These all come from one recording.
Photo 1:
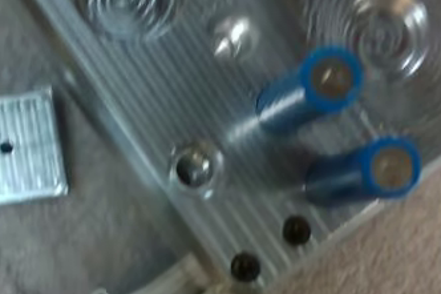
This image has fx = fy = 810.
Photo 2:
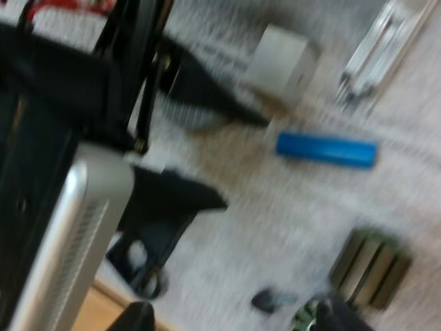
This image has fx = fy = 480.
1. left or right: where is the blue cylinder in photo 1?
right
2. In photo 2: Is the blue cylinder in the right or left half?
right
